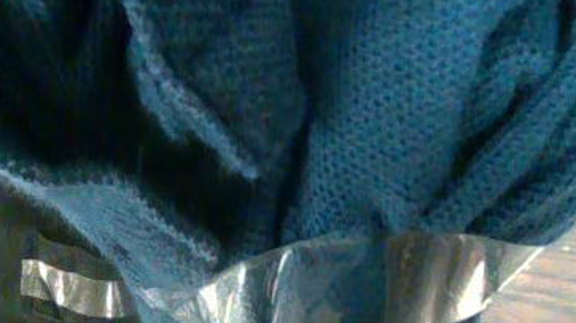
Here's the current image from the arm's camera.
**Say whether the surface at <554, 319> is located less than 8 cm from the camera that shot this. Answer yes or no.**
No

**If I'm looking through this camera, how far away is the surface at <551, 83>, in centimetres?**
The depth is 7.8 cm.

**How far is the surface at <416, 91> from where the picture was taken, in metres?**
0.071 m from the camera.

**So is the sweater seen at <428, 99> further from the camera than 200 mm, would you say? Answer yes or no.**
No

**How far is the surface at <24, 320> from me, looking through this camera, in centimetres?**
The surface at <24, 320> sits about 17.1 cm away.

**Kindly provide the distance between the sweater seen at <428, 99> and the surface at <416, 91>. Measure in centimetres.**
approx 0.2 cm

